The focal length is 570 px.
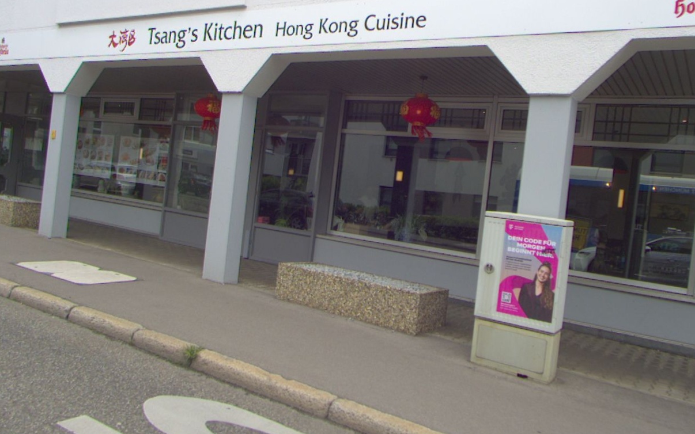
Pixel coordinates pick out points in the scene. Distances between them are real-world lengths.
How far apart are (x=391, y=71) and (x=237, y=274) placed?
11.2ft

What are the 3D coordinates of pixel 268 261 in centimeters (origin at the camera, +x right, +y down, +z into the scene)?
(-143, 78, 1038)

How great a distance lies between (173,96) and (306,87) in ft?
13.4

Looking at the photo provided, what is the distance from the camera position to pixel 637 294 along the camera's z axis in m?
7.08

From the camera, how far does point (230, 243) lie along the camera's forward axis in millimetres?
7793

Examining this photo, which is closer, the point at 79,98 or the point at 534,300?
the point at 534,300

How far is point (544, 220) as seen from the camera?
16.4 feet

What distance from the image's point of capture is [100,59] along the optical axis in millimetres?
9460

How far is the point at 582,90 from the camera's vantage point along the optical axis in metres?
5.29

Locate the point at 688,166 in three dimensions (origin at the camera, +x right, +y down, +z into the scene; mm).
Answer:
(8211, -1169, 13370)

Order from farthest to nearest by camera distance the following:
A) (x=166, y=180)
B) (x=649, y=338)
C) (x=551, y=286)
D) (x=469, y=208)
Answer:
(x=469, y=208) → (x=166, y=180) → (x=649, y=338) → (x=551, y=286)

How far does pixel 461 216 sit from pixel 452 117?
14.6 ft

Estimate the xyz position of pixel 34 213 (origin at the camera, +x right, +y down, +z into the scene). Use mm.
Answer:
(-6049, -63, 11251)

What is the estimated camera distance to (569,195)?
18.2 ft

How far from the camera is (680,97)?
276 inches

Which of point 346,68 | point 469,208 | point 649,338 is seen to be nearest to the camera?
point 649,338

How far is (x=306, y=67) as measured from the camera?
8147mm

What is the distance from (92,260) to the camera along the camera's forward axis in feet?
28.1

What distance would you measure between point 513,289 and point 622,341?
9.43ft

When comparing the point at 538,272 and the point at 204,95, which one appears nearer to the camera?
the point at 538,272

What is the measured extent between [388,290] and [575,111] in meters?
2.63

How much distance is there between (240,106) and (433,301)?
363 centimetres

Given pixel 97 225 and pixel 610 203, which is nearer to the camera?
pixel 97 225
